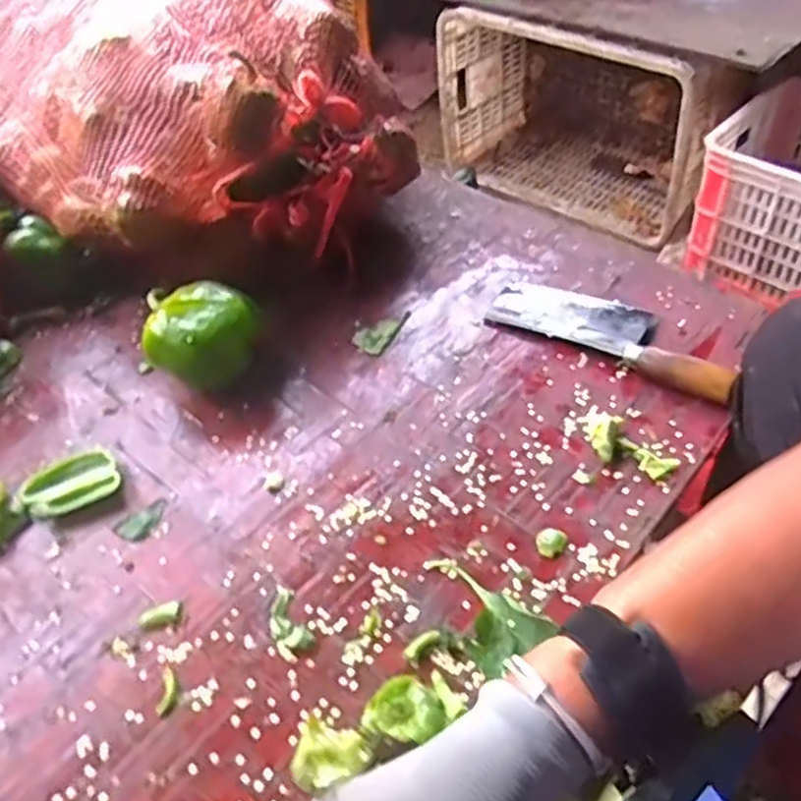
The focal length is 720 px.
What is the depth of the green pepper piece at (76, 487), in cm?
55.7
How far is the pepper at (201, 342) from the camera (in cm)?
63.3
